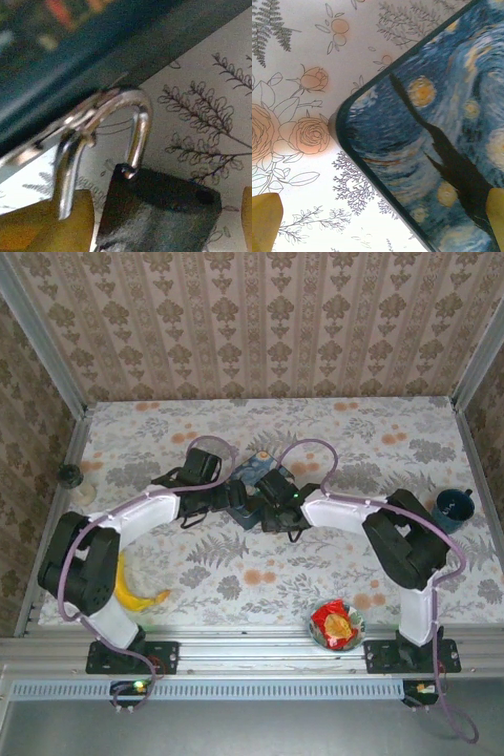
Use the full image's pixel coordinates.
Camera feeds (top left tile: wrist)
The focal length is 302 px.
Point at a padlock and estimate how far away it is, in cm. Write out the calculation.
Pixel: (156, 226)
Edge pixels: (104, 208), (208, 236)
Apparent size = √((208 − 104)² + (236 − 208)²) = 108 px
Physical size ≈ 3.1 cm
Depth = focal length × physical size ÷ apparent size = 302 × 3.1 ÷ 108 = 8.7 cm
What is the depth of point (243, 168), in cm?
9.7
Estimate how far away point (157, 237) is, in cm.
8.1
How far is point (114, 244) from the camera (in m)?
0.09
